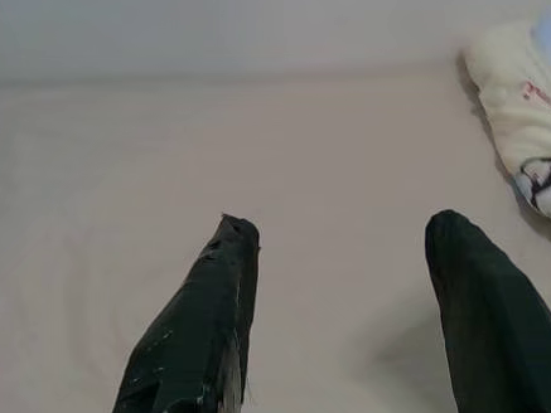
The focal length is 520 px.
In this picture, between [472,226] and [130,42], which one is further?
[130,42]

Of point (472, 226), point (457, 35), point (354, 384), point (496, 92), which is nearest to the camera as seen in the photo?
point (472, 226)

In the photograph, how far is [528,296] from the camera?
0.240 feet

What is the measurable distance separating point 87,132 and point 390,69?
1.716ft

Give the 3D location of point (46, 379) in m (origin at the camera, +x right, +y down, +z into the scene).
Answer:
(-0.218, 0.165, 0.500)

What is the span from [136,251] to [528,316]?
58.4cm

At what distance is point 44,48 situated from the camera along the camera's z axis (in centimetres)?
89.3

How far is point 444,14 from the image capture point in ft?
2.751

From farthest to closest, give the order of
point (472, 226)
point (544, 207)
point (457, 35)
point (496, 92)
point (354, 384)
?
point (457, 35), point (496, 92), point (544, 207), point (354, 384), point (472, 226)

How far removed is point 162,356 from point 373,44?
879 millimetres

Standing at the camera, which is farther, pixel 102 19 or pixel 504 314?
pixel 102 19

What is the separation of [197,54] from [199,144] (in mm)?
195

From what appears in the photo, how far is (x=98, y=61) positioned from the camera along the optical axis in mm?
903

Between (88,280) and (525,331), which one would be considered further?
(88,280)

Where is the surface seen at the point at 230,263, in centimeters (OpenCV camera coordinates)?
(-0.7, 0.9, 8.4)

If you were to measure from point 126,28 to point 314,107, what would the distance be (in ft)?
1.142

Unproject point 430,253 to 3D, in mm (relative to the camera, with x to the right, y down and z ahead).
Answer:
(31, 9, 103)

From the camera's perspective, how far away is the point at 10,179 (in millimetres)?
774

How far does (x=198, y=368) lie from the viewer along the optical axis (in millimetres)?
65

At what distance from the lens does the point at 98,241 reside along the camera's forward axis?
637 mm

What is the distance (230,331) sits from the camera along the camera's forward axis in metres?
0.071

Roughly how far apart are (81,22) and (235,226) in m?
0.885

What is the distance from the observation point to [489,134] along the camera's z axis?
742mm
